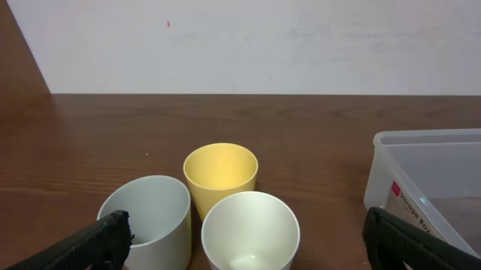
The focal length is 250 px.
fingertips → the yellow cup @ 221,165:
201 mm
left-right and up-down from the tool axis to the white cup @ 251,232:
right: 9 mm, down: 116 mm
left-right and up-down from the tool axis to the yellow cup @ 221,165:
left: 25 mm, down: 90 mm
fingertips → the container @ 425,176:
305 mm
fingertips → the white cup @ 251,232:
153 mm
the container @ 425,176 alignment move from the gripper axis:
right: 226 mm, down: 105 mm
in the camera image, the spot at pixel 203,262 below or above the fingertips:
below
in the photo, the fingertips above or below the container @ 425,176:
below
